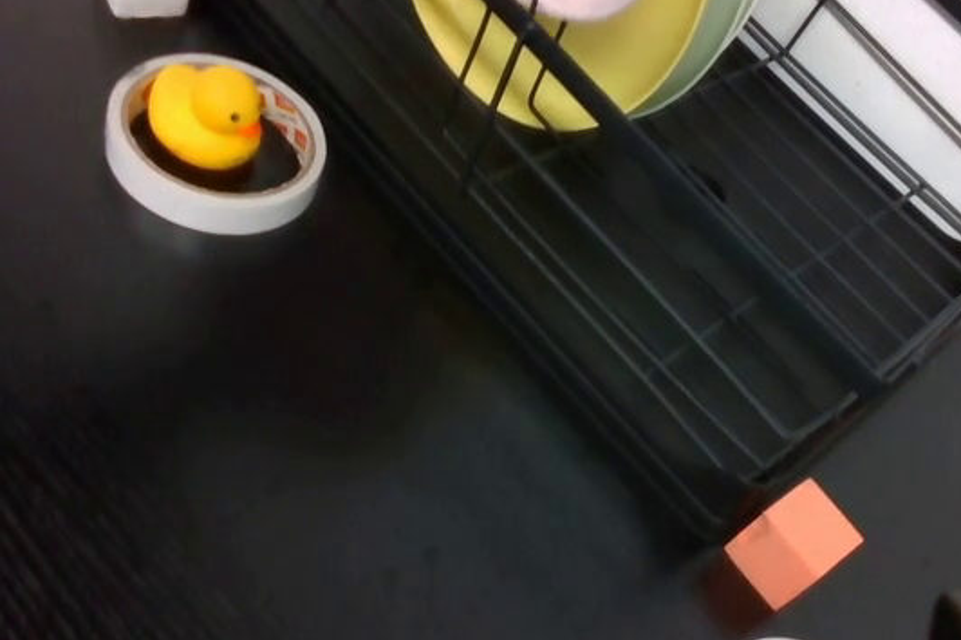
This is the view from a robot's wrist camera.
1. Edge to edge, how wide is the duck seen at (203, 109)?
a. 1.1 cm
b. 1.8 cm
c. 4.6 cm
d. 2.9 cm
c
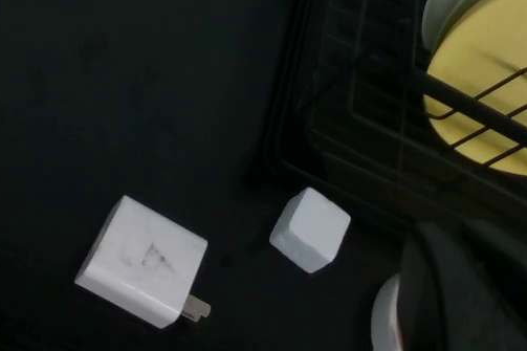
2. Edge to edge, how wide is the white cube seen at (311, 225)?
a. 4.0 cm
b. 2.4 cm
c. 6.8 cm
a
